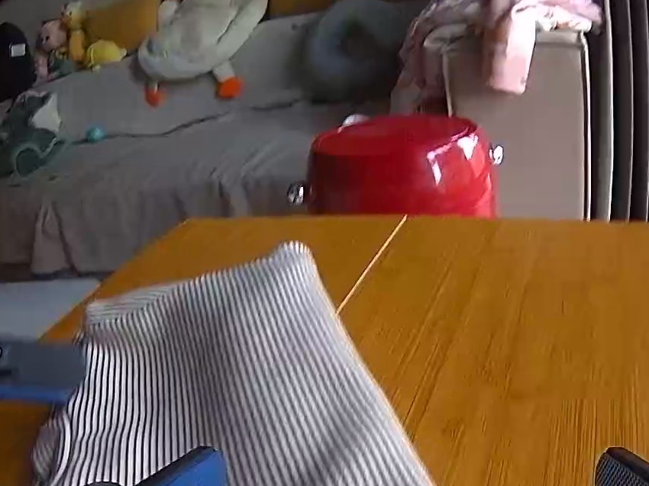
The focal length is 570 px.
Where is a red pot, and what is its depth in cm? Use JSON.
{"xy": [395, 164], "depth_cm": 66.8}
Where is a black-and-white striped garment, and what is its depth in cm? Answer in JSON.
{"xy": [242, 360], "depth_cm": 30.0}
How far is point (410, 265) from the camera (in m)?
0.457
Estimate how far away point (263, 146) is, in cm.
119.1
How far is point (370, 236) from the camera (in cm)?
51.4
